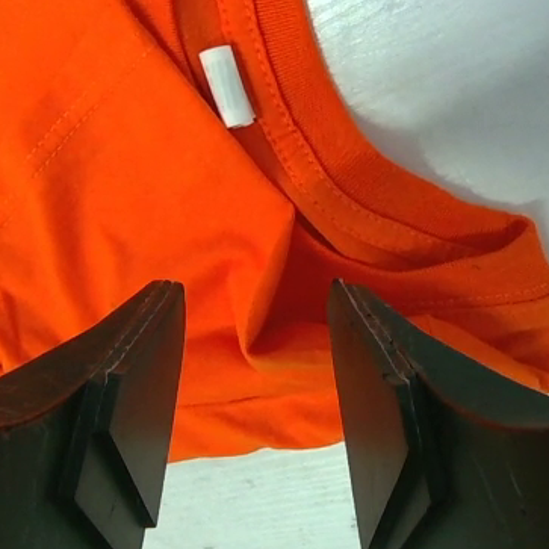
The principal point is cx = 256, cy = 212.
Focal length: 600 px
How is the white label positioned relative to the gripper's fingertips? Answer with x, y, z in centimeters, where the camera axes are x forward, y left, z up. (4.0, 0.7, 5.9)
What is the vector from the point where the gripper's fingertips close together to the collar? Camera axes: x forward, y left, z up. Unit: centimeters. (4.7, -0.9, 4.2)
